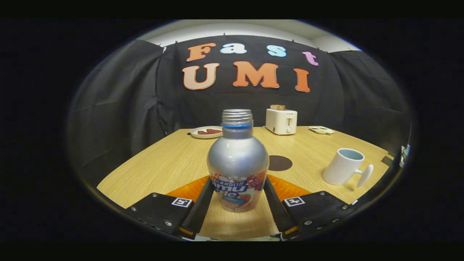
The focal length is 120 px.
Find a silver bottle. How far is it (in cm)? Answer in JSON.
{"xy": [237, 159], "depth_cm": 9.8}
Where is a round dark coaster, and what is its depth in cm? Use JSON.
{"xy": [281, 162], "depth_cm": 30.2}
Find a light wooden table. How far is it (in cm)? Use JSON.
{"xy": [174, 159], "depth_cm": 33.1}
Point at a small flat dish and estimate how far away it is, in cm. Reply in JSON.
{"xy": [321, 129], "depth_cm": 59.9}
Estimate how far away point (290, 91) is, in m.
0.697
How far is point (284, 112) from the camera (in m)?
0.522
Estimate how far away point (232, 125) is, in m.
0.101
